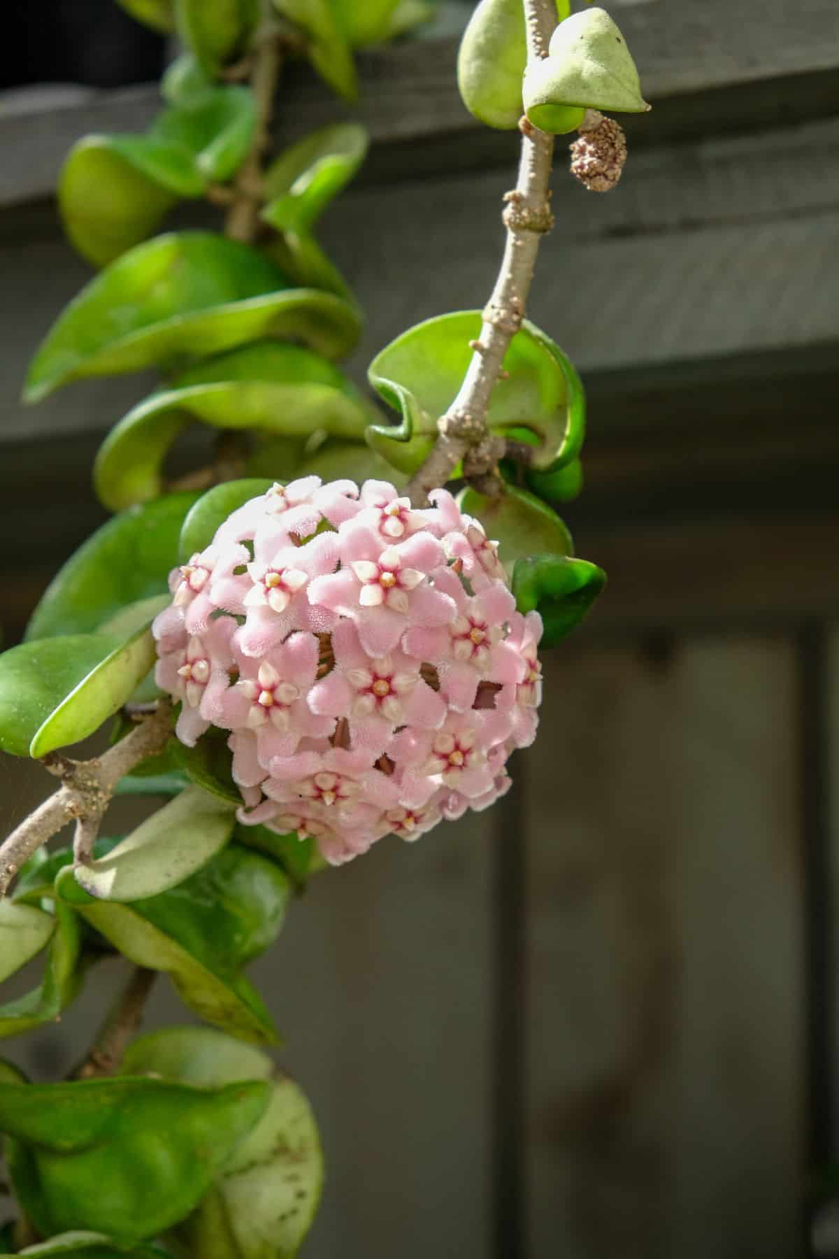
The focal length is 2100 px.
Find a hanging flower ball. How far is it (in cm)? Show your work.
Pixel: (354, 662)
Edge pixels: (206, 549), (508, 783)
Apparent size = sqrt((508 - 206)**2 + (783 - 549)**2) = 382 px
Real size ~ 6.3 cm
Distance = focal length * real size / apparent size = 2100 * 6.3 / 382 = 34.6 cm
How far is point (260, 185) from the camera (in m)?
0.474
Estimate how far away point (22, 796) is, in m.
0.370
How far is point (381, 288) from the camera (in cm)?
46.0
